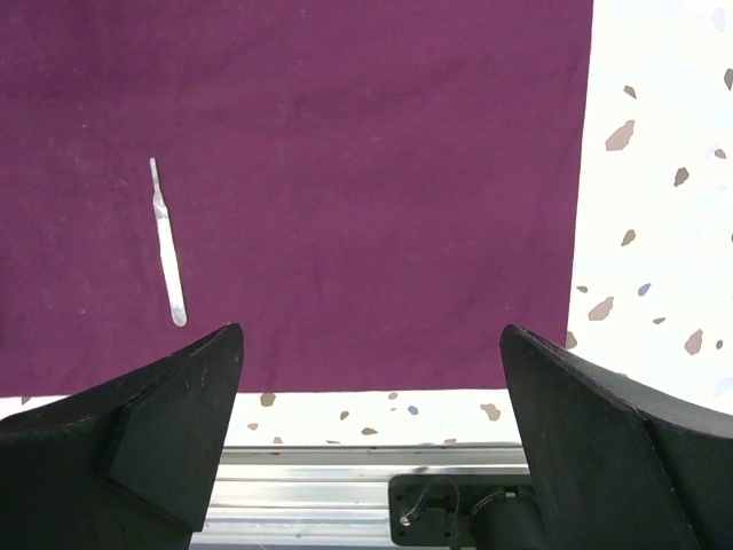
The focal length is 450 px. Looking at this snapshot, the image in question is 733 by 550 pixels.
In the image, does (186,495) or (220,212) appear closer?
(186,495)

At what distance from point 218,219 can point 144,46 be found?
0.12 m

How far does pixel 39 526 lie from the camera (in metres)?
0.06

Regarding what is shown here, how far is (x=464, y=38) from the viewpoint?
10.63 inches

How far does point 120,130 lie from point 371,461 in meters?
0.32

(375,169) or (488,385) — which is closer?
(375,169)

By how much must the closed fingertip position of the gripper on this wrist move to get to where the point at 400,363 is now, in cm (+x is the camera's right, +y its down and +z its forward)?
(2.0, 4.5, 19.7)

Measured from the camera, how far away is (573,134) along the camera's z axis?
28.4 cm

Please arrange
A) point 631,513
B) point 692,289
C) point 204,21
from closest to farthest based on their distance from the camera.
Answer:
point 631,513
point 204,21
point 692,289

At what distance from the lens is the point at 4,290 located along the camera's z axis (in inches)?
13.68

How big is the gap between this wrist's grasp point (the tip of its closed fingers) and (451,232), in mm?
177

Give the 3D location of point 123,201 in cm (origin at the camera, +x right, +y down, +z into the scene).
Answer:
(-17.9, -5.8, 31.7)

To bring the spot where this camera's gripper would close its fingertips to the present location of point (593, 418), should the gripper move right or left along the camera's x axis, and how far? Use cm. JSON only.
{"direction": "right", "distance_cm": 4.4}

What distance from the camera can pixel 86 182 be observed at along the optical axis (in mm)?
315

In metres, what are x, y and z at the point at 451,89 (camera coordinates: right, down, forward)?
(0.047, -0.120, 0.280)

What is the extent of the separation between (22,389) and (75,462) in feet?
1.34

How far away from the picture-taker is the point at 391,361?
0.35 m

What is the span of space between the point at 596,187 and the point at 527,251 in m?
0.06

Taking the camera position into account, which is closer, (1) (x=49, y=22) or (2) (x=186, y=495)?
(2) (x=186, y=495)

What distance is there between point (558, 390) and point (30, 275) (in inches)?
15.36

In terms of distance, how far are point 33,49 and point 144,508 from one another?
1.084 feet

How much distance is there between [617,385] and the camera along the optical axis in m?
0.09

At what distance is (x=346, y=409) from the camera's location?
36.5 centimetres

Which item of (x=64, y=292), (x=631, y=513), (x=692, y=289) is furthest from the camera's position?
(x=64, y=292)

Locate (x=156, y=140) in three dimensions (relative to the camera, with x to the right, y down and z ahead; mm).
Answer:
(-148, -96, 302)

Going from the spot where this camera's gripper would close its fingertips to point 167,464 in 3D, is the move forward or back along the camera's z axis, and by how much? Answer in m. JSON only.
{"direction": "back", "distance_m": 0.054}

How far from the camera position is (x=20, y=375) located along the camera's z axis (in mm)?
373
